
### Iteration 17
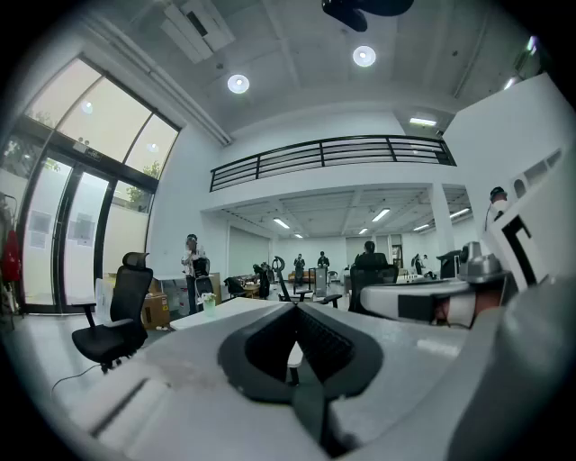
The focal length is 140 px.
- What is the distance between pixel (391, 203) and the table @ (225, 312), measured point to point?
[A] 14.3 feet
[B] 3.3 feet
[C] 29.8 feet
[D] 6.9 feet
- A

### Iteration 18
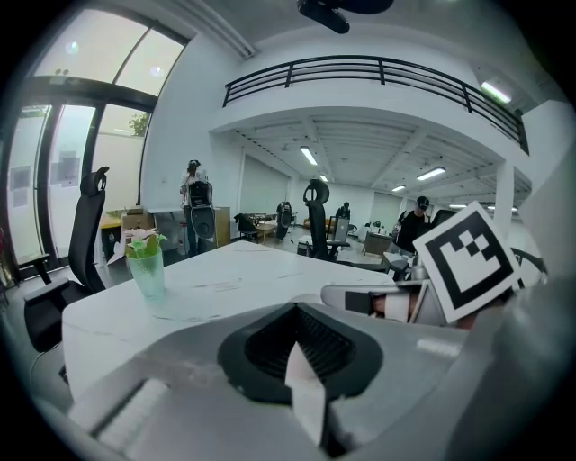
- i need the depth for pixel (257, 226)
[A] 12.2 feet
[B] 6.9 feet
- A
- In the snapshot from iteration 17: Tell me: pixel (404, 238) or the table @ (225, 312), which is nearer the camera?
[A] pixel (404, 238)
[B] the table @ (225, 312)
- B
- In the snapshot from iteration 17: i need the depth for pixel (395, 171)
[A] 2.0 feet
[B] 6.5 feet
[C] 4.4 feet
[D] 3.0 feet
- B
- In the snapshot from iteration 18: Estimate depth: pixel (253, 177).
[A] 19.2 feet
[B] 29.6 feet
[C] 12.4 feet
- C
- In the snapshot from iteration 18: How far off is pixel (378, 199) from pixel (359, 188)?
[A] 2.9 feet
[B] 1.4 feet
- A
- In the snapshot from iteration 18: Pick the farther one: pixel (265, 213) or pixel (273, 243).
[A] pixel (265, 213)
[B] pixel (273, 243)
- A
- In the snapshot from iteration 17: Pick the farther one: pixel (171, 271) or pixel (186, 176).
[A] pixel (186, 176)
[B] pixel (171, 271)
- A
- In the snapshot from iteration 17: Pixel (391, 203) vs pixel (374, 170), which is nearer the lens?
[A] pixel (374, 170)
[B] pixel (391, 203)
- A
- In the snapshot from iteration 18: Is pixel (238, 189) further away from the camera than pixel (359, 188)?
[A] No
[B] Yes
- A
